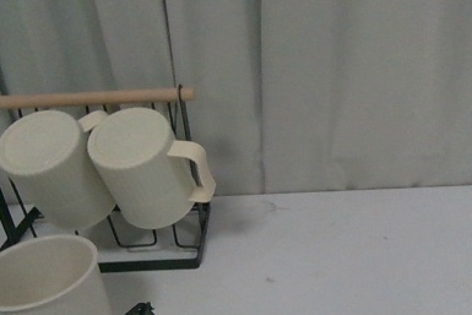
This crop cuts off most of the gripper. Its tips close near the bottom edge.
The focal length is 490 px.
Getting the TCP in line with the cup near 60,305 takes one hundred eighty-three millimetres to the left and one hundred eighty-three millimetres down.
